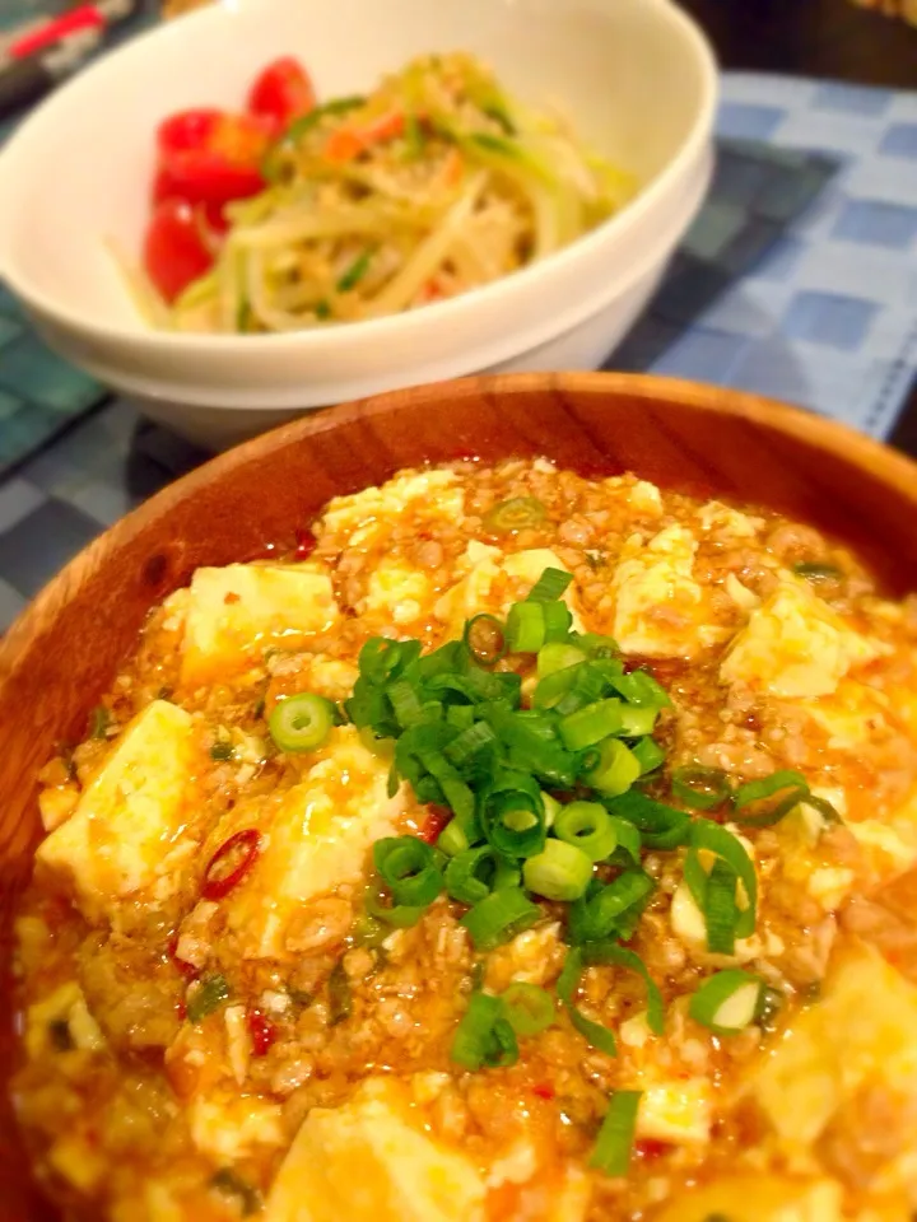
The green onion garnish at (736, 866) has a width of 0.009 meters.
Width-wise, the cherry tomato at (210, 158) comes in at 0.027 meters.
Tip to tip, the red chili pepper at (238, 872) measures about 0.012 meters.
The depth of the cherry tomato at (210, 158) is 0.380 meters.
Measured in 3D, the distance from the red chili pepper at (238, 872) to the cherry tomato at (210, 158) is 0.207 meters.
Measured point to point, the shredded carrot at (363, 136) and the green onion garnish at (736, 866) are 0.219 meters apart.
